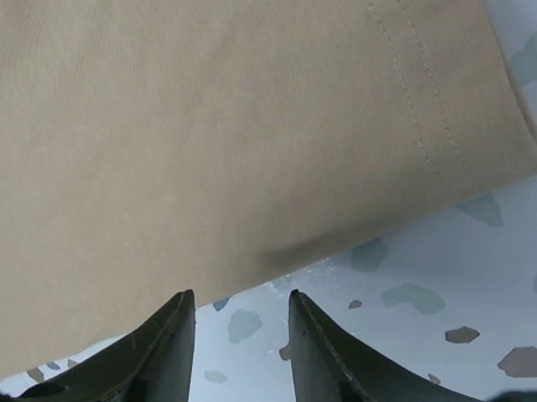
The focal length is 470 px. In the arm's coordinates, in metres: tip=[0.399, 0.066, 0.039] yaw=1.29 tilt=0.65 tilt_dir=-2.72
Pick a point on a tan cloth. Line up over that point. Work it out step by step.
Tan cloth: pixel (96, 135)
Where the gripper would land: (275, 268)
Offset right in the image ≈ -0.076 m
Offset up in the image ≈ 0.044 m
Image right, in the arm's axes = (cos(yaw), sin(yaw)) = (cos(1.29), sin(1.29)) = (0.277, 0.961)
Image up, in the arm's axes = (-sin(yaw), cos(yaw)) = (-0.961, 0.277)
Move = offset right × image right + offset up × image up = -0.076 × (0.277, 0.961) + 0.044 × (-0.961, 0.277) = (-0.063, -0.061) m
Goal = tip + move = (0.399, 0.066) + (-0.063, -0.061) = (0.336, 0.005) m
Length of the move = √((-0.063)² + (-0.061)²) = 0.088 m
Lined up before the move (within 0.02 m)? 0.088 ≥ 0.02, so no
